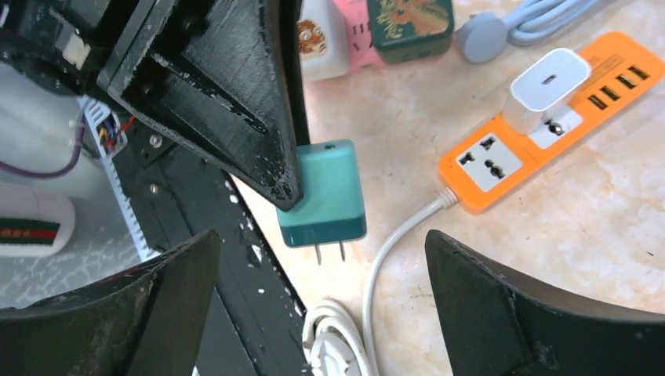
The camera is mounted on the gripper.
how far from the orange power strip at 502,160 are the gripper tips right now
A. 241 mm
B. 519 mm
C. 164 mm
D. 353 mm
C.
